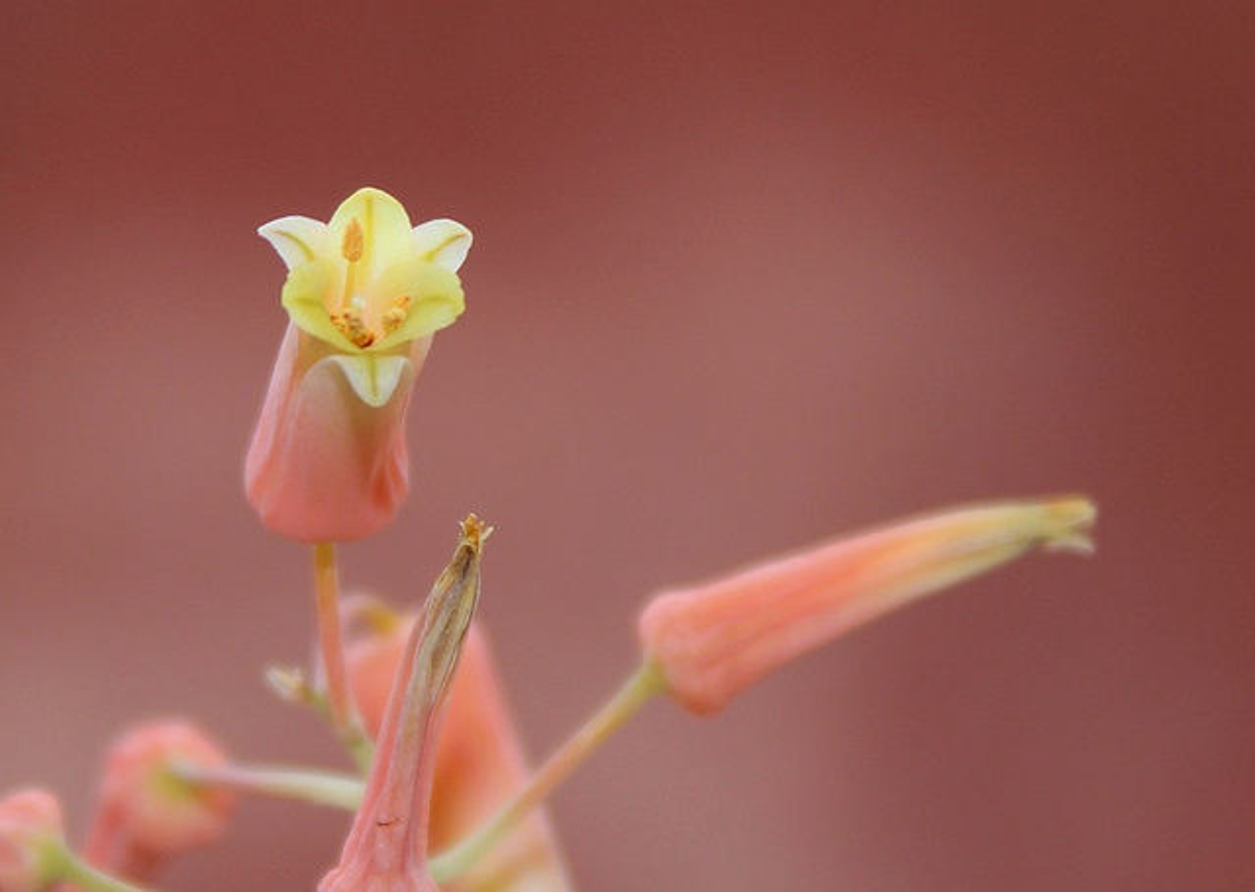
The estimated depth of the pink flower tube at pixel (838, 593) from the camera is 14.6 cm.
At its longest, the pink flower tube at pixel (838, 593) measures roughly 3.0 cm.
